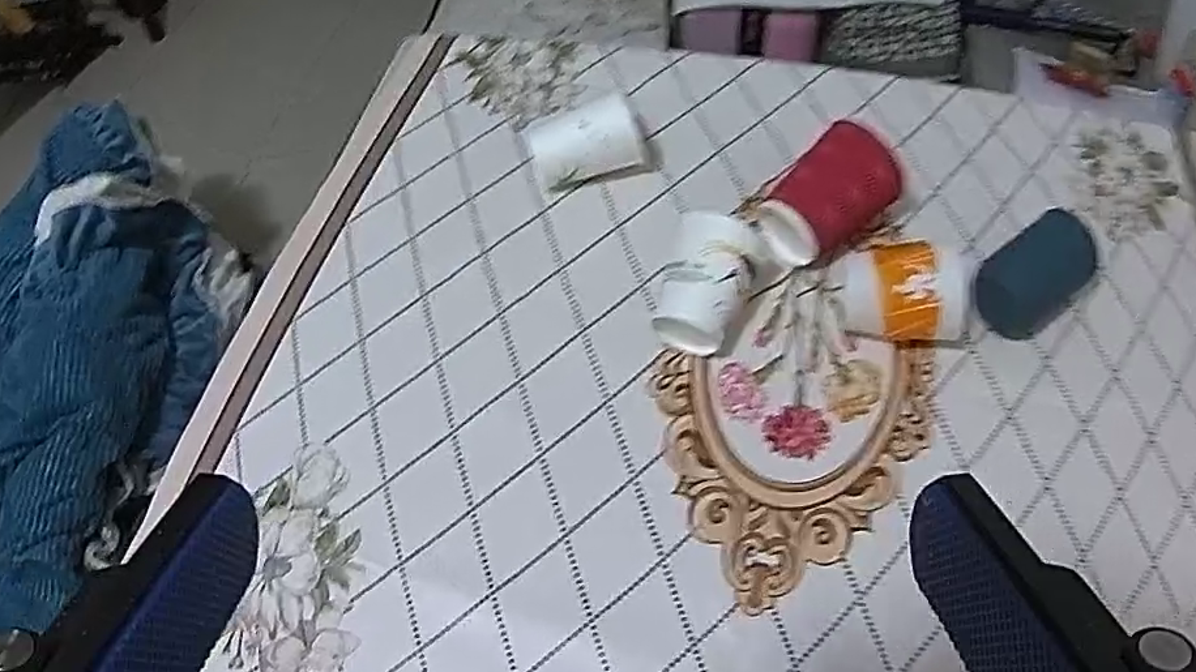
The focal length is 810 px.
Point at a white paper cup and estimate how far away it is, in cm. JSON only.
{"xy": [588, 138], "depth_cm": 68.4}
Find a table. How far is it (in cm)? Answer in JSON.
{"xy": [444, 534], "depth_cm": 53.3}
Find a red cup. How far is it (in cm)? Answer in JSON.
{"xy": [836, 184], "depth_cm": 61.6}
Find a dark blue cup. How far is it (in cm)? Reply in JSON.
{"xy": [1034, 273], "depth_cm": 56.1}
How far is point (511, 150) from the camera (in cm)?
75.4
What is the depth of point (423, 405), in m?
0.597
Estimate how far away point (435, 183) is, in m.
0.738
